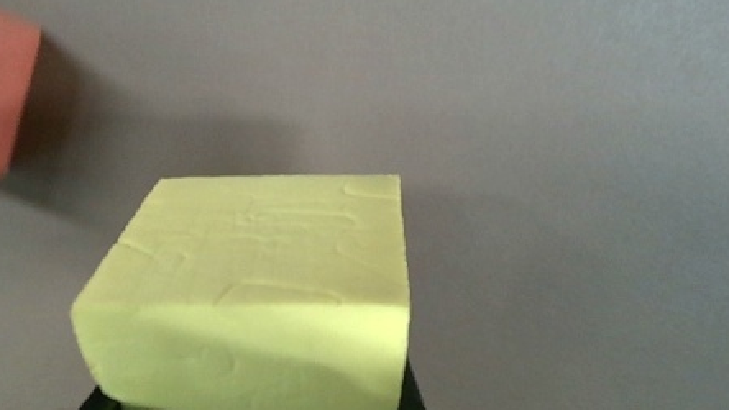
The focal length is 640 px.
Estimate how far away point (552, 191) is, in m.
0.234
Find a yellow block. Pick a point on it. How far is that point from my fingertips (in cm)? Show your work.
Where the fingertips would meet: pixel (264, 401), depth ~ 16.4 cm
Yellow block: pixel (242, 318), depth ~ 11.7 cm
Ahead = object depth - fingertip depth = 11.7 - 16.4 = -4.7 cm
Right of the fingertips ~ -0.1 cm
Down from the fingertips ~ -3.3 cm
Straight-line distance = sqrt(ahead**2 + right**2 + down**2) = sqrt((-4.7)**2 + (-0.1)**2 + (-3.3)**2) = 5.7 cm
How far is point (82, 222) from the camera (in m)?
0.255
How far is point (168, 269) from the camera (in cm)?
12.8
